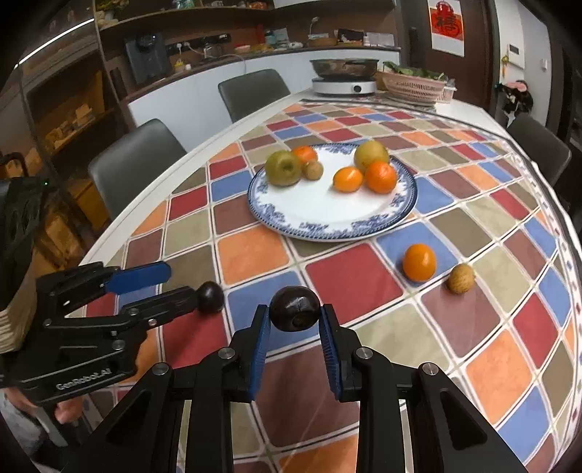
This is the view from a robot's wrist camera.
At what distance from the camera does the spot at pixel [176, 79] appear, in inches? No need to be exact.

28

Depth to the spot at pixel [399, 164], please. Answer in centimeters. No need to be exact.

27

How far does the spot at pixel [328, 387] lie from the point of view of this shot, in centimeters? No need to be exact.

14

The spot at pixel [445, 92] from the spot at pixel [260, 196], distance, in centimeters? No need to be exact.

90

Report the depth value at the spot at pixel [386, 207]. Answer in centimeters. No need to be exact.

23

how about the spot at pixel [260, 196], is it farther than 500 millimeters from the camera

No

